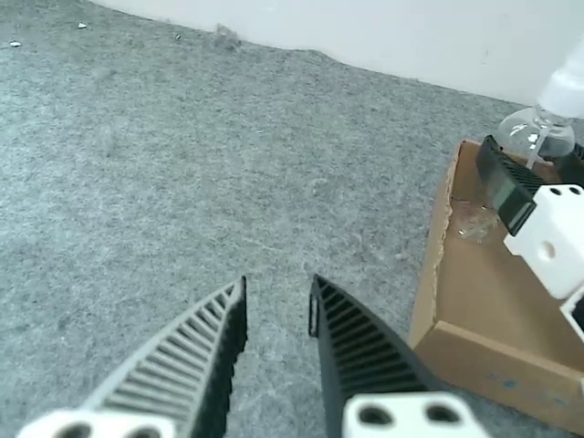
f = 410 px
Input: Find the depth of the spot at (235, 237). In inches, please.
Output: 10.2 inches
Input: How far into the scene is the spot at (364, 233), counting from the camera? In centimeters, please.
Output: 27.4 centimeters
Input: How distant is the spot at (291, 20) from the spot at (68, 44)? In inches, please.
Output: 8.3 inches
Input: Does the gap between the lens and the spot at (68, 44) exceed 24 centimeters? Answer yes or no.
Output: yes
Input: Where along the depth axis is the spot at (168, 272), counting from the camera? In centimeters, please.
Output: 23.7 centimeters
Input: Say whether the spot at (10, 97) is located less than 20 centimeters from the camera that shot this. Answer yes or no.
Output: no
